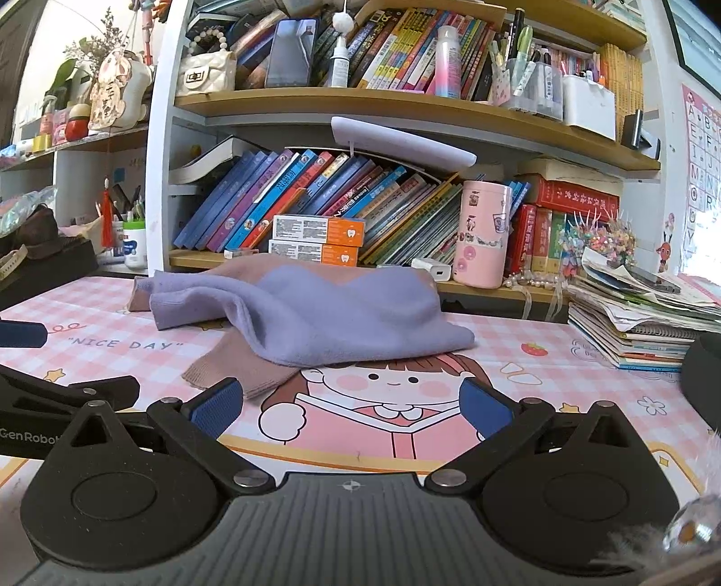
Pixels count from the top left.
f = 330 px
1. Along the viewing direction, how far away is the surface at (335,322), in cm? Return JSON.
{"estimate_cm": 34.4}
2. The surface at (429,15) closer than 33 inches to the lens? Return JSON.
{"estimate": true}
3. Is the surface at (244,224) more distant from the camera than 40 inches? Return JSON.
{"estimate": false}
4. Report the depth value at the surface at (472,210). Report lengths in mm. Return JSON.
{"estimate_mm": 470}
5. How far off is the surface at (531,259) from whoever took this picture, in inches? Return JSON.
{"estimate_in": 23.4}
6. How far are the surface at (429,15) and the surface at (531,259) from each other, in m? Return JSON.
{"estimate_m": 0.514}
